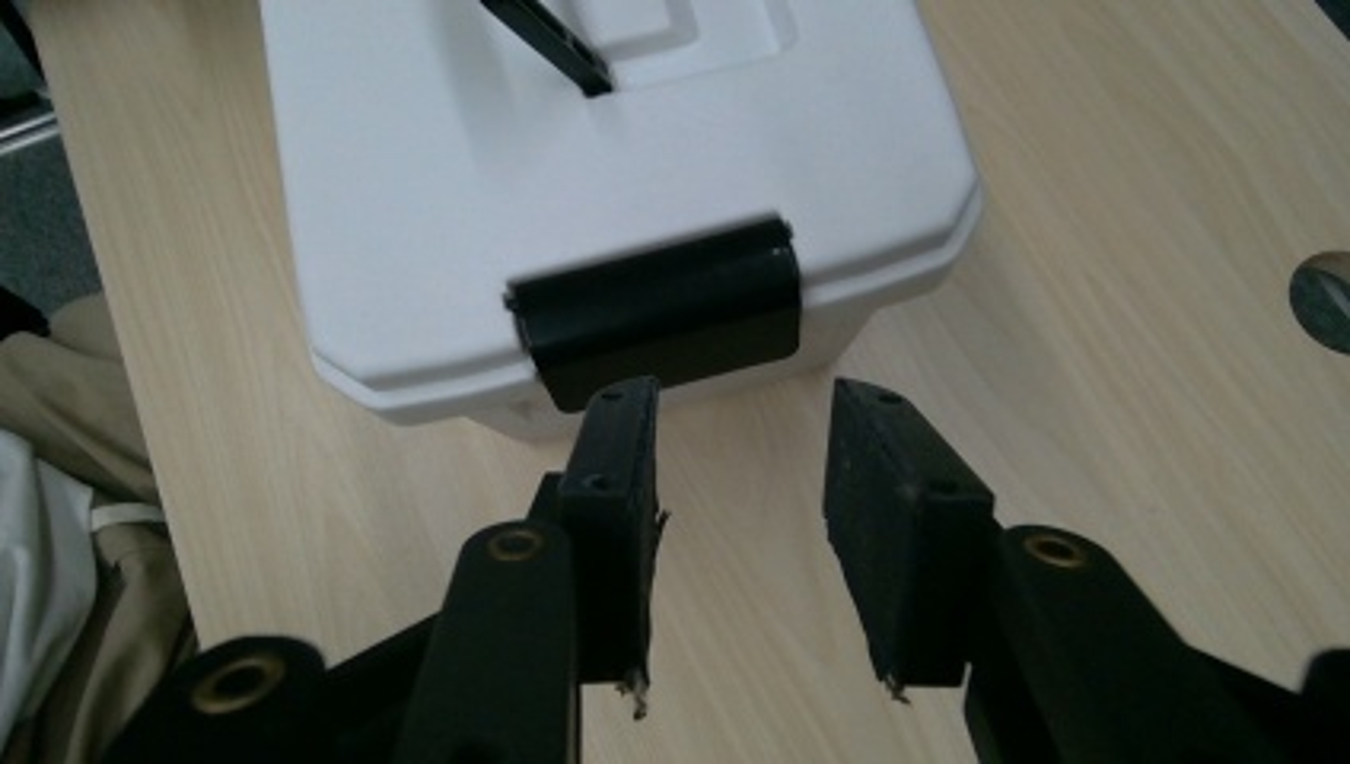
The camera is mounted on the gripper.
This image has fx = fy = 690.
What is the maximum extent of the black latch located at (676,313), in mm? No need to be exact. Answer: 66 millimeters
